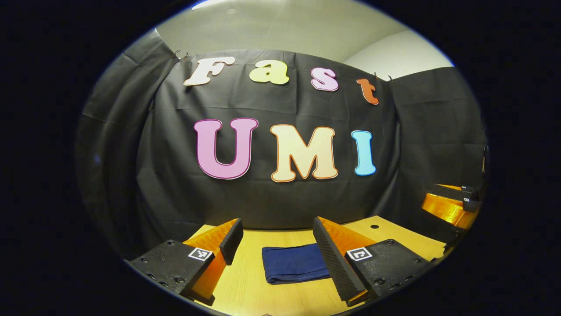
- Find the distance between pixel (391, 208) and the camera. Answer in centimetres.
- 72.1 centimetres
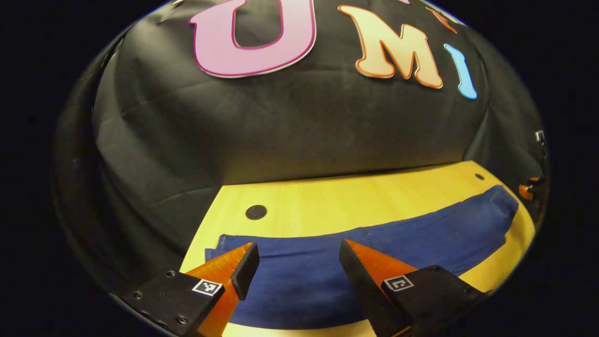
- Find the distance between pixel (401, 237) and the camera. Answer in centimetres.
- 28.0 centimetres
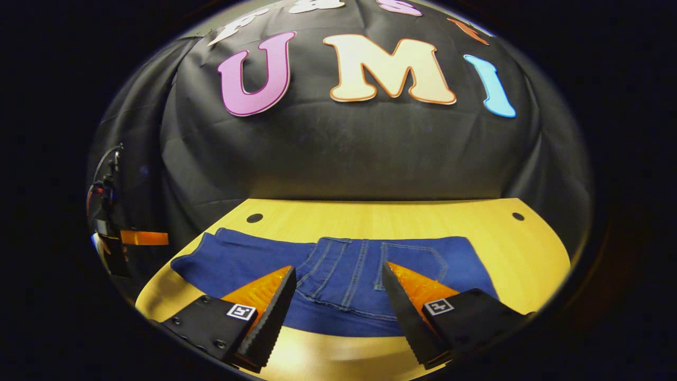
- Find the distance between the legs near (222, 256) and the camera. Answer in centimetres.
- 30.6 centimetres
